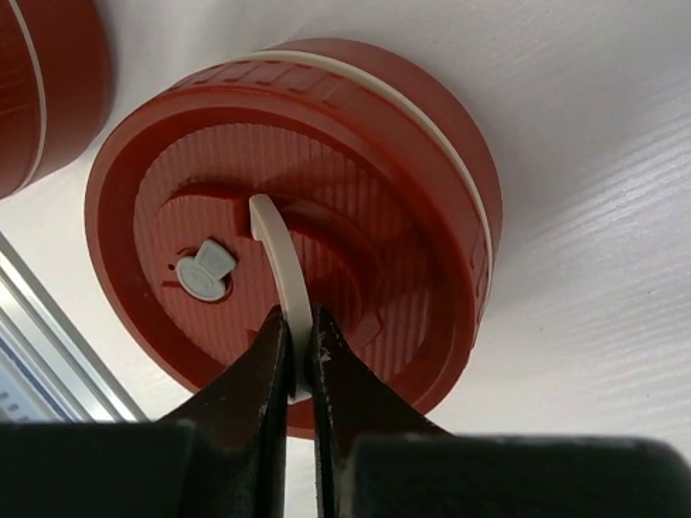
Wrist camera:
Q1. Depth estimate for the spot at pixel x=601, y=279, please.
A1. about 186 mm

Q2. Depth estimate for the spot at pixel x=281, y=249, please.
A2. about 127 mm

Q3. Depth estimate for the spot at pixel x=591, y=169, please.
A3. about 170 mm

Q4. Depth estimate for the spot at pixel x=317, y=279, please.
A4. about 138 mm

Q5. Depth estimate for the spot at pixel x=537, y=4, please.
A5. about 153 mm

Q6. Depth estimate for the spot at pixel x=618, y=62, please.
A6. about 153 mm

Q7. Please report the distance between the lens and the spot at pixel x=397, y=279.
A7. about 137 mm

